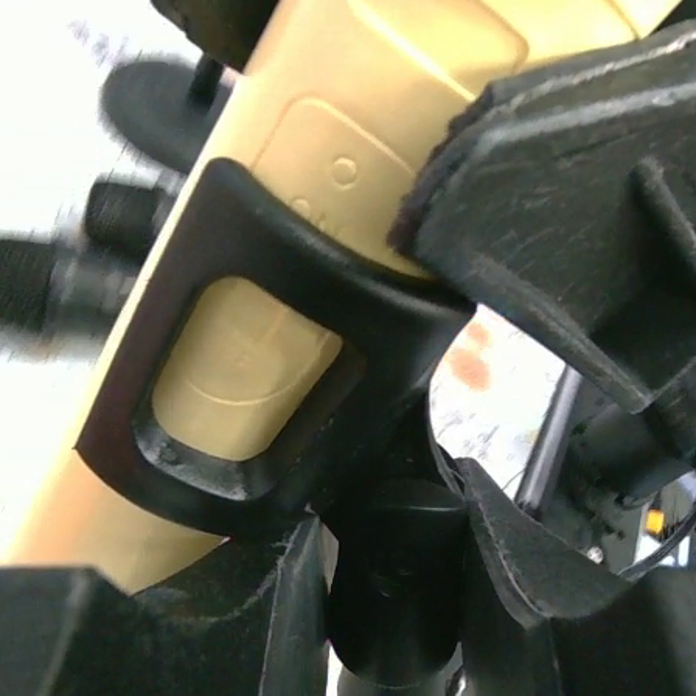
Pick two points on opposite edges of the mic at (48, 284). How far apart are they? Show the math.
Actual size: about 3.8 cm
Opposite edges: (37, 331), (58, 246)
Apparent size = sqrt((58 - 37)^2 + (331 - 246)^2) = 88 px
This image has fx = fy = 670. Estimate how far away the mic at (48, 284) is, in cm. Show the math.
Depth = focal length * actual size / apparent size = 670 * 3.8 / 88 = 28.9 cm
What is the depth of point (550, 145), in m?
0.060
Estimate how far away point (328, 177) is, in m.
0.076
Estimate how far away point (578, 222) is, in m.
0.076
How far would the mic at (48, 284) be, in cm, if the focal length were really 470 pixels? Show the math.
Depth = focal length * actual size / apparent size = 470 * 3.8 / 88 = 20.3 cm
